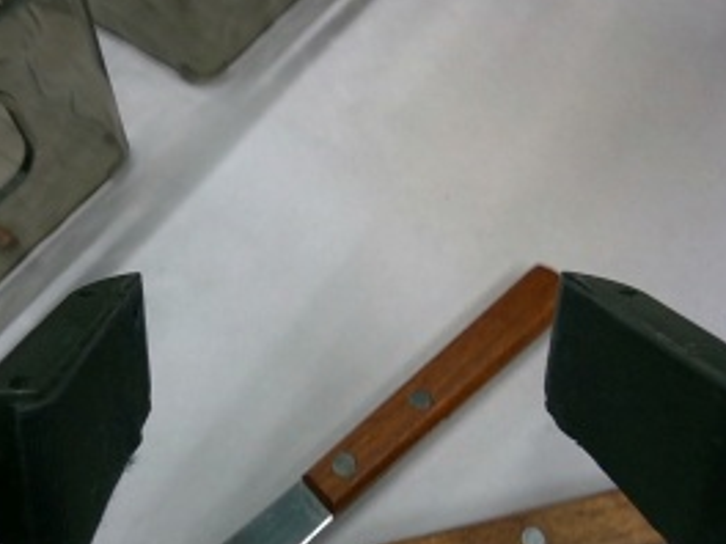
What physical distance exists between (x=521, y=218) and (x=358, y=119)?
6.7 cm

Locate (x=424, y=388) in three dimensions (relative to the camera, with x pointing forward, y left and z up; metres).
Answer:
(0.164, -0.016, -0.031)

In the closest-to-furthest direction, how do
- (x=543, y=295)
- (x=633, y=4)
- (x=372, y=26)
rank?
1. (x=543, y=295)
2. (x=372, y=26)
3. (x=633, y=4)

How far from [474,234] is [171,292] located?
99 mm

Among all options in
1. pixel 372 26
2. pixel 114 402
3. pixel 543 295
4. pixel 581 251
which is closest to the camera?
pixel 114 402

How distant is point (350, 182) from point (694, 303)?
11.6cm

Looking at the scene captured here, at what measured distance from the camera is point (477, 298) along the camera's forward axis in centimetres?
19.1

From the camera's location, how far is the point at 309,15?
23.9 centimetres

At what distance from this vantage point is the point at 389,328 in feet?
0.60

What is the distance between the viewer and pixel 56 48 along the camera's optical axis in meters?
0.14

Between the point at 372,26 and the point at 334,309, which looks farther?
the point at 372,26

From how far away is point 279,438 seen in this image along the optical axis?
16.2 cm

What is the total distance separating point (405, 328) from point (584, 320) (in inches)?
3.69

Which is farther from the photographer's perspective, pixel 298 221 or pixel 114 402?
pixel 298 221

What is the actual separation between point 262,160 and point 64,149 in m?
0.07

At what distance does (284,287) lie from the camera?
18.3cm

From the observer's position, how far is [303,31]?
0.771ft

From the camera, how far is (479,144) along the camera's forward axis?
0.723 ft

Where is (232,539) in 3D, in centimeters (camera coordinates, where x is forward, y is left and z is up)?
(14.1, 3.2, -6.4)

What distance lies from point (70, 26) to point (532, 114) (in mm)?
162

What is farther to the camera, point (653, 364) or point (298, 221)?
point (298, 221)

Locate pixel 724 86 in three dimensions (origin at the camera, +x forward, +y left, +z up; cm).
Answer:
(25.1, -14.2, 7.4)

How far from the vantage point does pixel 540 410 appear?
6.96 inches
